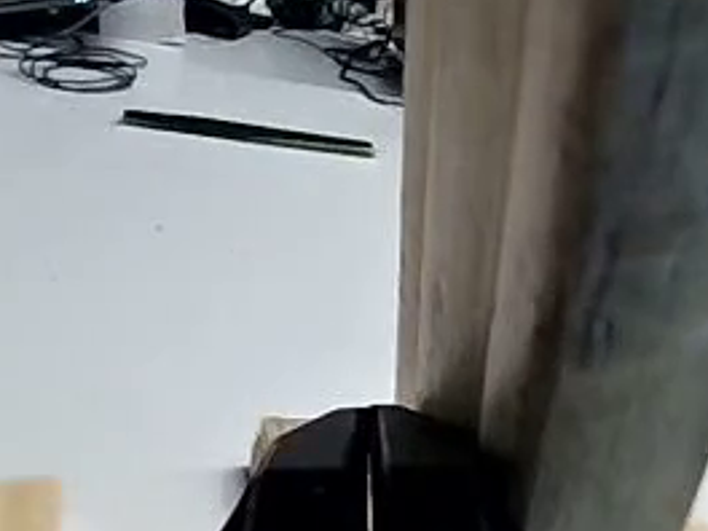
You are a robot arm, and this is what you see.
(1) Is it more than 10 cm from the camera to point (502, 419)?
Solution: No.
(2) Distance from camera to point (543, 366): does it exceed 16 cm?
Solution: No.
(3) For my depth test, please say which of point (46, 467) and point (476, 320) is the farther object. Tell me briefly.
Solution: Of point (46, 467) and point (476, 320), the more distant from the viewpoint is point (46, 467).
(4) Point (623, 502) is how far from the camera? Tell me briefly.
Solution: The distance between the lens and point (623, 502) is 7.9 cm.
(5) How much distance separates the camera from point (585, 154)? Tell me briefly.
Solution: The z-distance from the camera to point (585, 154) is 6.3 cm.
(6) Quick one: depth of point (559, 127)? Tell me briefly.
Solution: The distance from the camera to point (559, 127) is 6.5 cm.
